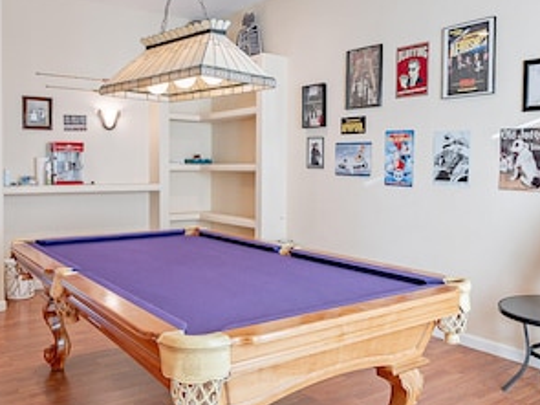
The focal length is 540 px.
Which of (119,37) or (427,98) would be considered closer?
(427,98)

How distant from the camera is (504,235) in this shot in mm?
3706

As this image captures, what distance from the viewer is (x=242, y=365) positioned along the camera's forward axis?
1.71 meters

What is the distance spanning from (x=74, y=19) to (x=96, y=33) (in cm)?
26

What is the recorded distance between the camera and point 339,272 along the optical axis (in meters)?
2.69

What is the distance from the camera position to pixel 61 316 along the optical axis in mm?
3389

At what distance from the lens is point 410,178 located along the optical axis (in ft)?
14.2

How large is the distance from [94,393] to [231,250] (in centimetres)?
113

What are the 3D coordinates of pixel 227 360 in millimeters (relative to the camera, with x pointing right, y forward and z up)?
(-124, 1639, -464)

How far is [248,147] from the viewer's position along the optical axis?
623cm

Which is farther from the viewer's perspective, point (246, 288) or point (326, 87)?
point (326, 87)

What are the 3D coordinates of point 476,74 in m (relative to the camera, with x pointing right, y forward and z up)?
(1.47, 3.79, 0.92)

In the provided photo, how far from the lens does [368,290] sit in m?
2.30

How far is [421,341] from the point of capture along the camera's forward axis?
7.55ft

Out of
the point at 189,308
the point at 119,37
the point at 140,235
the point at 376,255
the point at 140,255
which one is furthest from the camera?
the point at 119,37

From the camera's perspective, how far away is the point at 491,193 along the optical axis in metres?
3.76

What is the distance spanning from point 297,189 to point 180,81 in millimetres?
2652

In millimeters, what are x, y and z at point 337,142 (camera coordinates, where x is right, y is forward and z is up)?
(630, 4987, 567)

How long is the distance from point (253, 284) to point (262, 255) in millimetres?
729

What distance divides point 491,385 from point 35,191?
436 centimetres

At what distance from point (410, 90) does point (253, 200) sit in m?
2.44

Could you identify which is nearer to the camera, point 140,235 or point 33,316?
point 140,235

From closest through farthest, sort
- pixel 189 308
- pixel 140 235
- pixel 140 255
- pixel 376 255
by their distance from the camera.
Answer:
pixel 189 308 < pixel 140 255 < pixel 140 235 < pixel 376 255
